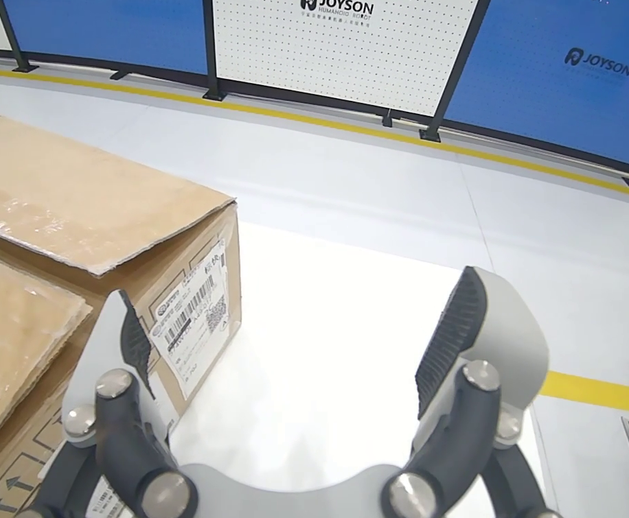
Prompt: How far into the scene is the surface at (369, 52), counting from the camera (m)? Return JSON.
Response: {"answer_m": 1.959}

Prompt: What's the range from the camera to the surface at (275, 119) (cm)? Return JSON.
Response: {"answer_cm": 208.2}

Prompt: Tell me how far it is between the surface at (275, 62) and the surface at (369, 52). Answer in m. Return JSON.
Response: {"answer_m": 0.577}

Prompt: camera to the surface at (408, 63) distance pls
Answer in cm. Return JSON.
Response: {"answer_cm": 197.4}

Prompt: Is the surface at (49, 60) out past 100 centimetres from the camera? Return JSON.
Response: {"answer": true}

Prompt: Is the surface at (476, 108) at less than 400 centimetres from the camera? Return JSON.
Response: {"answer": true}

